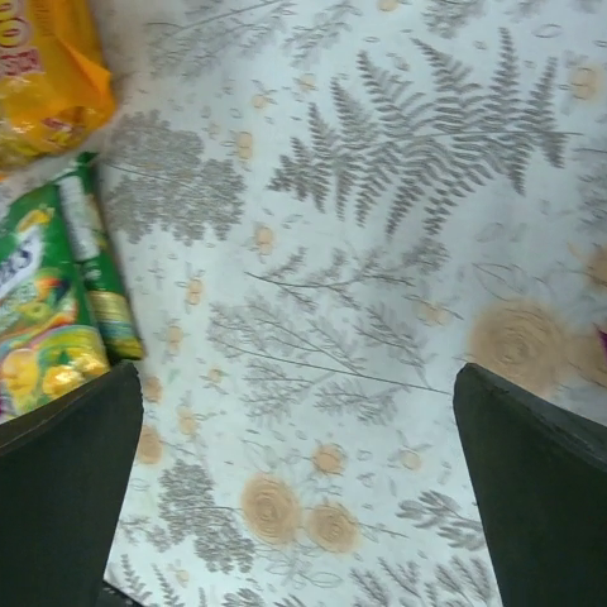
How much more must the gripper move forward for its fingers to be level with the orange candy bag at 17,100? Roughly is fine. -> 247 millimetres
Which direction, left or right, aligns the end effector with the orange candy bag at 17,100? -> left
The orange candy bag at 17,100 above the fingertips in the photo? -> yes
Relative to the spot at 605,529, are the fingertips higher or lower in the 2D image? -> higher
